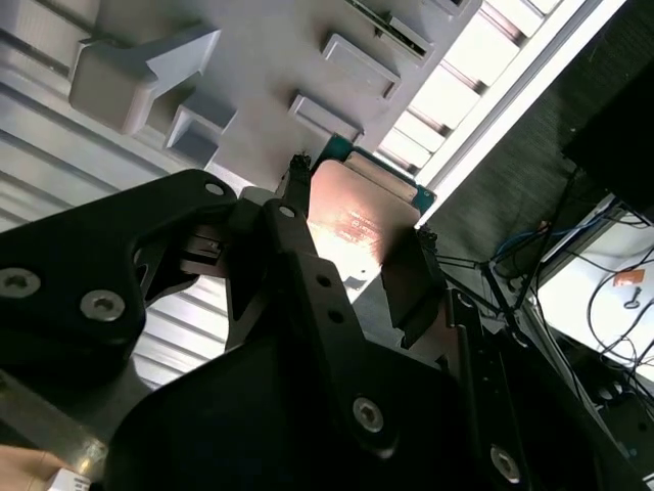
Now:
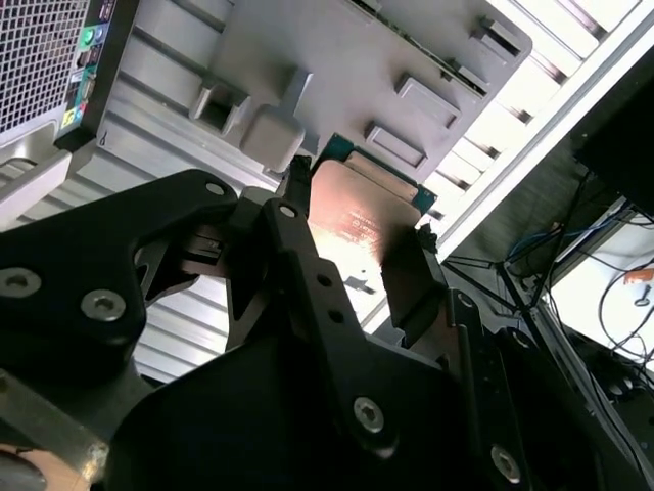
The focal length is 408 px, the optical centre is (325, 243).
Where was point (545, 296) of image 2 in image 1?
[531, 297]
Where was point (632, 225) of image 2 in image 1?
[621, 224]
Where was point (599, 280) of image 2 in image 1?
[587, 282]
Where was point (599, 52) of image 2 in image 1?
[563, 8]
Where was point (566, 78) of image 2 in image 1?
[526, 39]
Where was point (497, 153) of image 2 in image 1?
[449, 131]
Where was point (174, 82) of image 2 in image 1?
[60, 41]
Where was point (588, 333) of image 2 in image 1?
[576, 337]
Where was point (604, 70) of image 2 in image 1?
[571, 29]
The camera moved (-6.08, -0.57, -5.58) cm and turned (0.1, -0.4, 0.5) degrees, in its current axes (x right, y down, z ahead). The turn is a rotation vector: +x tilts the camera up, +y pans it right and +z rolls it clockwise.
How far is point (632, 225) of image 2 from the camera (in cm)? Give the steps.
Same point in image 1: (621, 224)
Lens distortion: small
Corrected for the turn = (621, 224) rotated by (-0.1, 0.4, -0.5) degrees = (625, 222)
Disparity in x = 625 - 632 = -7 px, too small to triangulate
Depth ≈ 122.3 cm
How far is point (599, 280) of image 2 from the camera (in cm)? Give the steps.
Same point in image 1: (587, 282)
Lens distortion: small
Corrected for the turn = (587, 282) rotated by (-0.1, 0.4, -0.5) degrees = (591, 281)
Disparity in x = 591 - 599 = -8 px, too small to triangulate
Depth ≈ 134.7 cm
